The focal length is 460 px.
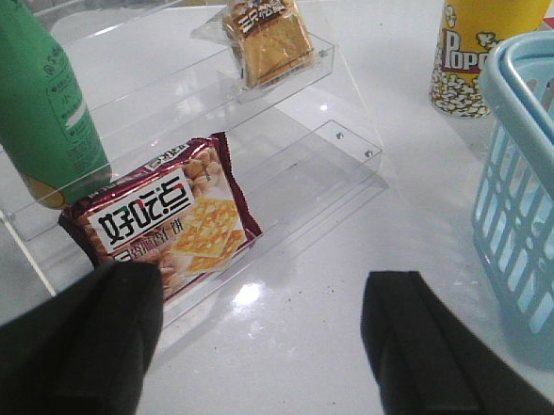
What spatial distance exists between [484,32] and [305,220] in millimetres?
279

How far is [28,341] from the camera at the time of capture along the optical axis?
0.077 meters

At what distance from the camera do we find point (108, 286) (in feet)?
0.329

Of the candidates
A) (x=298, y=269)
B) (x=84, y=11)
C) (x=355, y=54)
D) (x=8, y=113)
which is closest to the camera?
(x=8, y=113)

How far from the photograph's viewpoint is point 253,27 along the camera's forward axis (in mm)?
423

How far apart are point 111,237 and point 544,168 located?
0.296 metres

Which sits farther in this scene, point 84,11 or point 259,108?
point 259,108

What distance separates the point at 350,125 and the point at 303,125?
0.060 meters

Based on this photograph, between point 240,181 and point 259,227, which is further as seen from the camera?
point 240,181

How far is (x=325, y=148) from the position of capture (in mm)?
566

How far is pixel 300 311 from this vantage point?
1.374 ft

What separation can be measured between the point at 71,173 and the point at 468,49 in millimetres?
436

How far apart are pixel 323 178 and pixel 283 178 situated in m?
0.047

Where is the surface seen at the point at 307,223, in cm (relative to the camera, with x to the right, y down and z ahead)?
(3.2, 1.7, 48.7)

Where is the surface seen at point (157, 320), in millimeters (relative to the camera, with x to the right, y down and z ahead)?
(-28, 27, 111)

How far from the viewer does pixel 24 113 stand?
0.997 feet

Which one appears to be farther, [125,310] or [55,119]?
[55,119]

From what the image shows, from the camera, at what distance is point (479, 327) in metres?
0.405

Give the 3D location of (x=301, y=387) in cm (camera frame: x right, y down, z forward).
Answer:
(2.0, 14.3, 37.5)

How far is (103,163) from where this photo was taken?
37.4 cm

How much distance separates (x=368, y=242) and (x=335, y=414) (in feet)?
0.557

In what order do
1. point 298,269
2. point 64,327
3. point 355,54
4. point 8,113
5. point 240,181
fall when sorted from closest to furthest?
point 64,327
point 8,113
point 298,269
point 240,181
point 355,54

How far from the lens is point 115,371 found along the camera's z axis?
0.078 m
